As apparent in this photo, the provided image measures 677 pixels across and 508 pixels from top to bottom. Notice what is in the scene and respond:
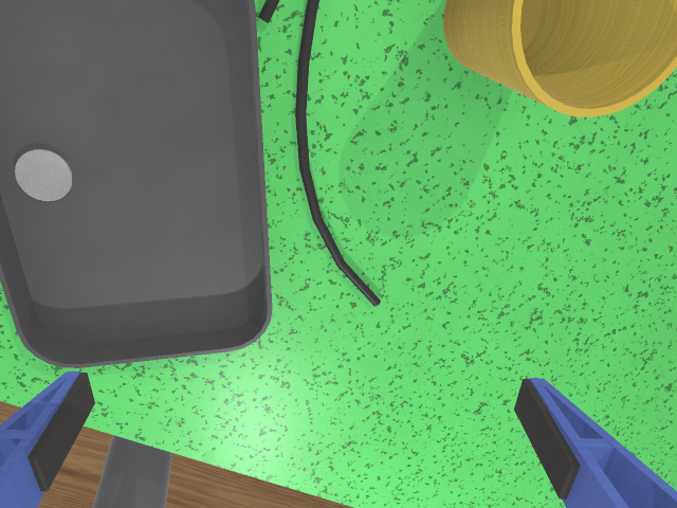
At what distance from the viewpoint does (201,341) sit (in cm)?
26.0

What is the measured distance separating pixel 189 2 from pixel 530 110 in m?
0.181

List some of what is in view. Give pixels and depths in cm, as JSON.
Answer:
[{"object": "coin", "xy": [43, 175], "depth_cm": 21.4}, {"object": "cup", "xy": [574, 47], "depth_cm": 21.9}, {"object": "tray", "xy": [132, 160], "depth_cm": 22.2}]

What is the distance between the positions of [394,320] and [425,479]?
151 millimetres

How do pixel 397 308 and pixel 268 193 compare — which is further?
pixel 397 308

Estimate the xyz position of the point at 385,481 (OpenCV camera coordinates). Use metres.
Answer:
(0.035, 0.170, 0.358)

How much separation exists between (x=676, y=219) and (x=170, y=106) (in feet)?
1.019

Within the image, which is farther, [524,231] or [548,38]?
[524,231]

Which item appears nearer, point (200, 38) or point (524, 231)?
point (200, 38)

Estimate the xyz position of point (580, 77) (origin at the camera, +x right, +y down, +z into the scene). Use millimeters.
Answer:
(101, -74, 206)

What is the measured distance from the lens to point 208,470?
1.230m

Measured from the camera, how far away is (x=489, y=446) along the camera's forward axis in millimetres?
366

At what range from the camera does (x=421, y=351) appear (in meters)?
0.314

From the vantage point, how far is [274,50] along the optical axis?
0.723 ft

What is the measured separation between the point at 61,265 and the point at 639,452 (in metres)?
0.454

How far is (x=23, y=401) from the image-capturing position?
0.265 m

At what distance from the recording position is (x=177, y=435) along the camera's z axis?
0.299m

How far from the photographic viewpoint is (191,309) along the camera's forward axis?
0.262m
